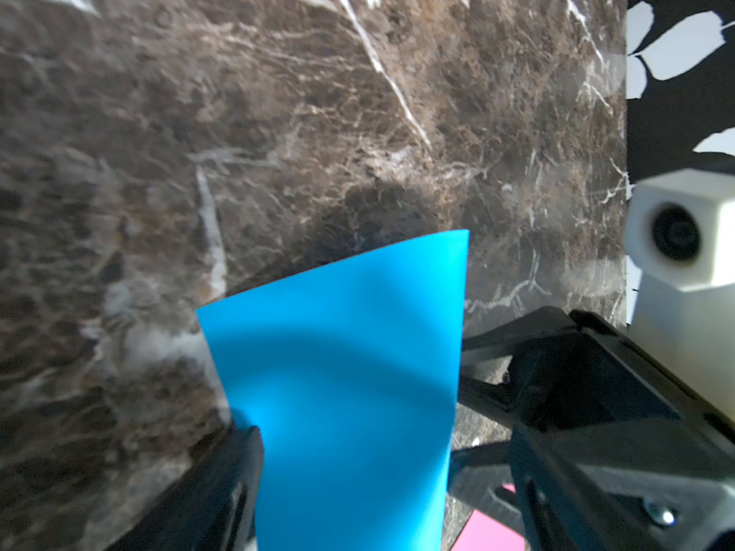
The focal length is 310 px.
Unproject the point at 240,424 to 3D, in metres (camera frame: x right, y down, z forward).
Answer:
(-0.038, 0.042, 0.096)

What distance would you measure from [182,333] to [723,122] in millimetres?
730

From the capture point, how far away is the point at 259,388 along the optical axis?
98 mm

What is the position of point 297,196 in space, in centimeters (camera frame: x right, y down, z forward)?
(-2.3, -2.5, 10.4)

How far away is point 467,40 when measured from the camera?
165 millimetres

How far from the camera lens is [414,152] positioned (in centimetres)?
14.1

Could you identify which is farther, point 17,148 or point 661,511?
point 661,511

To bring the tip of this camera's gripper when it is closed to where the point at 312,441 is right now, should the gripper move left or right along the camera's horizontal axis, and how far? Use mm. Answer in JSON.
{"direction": "left", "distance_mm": 23}

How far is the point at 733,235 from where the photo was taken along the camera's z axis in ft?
0.268

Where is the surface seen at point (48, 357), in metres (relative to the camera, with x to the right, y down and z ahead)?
(-0.067, 0.016, 0.070)

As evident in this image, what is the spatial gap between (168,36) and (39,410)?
0.086m

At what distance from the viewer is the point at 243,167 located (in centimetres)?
9.3

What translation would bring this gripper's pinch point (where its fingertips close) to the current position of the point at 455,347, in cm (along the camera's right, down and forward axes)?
(2.7, -2.4, 1.3)

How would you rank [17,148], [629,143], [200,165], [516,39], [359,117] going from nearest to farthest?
[17,148]
[200,165]
[359,117]
[516,39]
[629,143]

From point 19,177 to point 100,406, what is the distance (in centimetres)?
4.9

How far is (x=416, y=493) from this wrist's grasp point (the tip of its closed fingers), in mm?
26

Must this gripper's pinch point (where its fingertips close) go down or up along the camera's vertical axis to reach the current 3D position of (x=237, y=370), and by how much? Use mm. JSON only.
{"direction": "up", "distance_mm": 22}

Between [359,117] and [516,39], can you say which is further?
[516,39]

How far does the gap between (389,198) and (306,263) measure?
0.048m

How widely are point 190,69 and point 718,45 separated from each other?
2.372 feet

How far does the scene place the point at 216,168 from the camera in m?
0.088

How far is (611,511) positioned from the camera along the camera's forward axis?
64 mm

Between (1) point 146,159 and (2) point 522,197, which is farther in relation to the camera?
(2) point 522,197

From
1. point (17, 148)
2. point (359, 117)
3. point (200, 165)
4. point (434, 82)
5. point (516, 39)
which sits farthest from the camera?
point (516, 39)

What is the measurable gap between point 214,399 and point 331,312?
40 millimetres

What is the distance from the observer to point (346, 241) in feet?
0.389

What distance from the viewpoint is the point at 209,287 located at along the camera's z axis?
89 millimetres
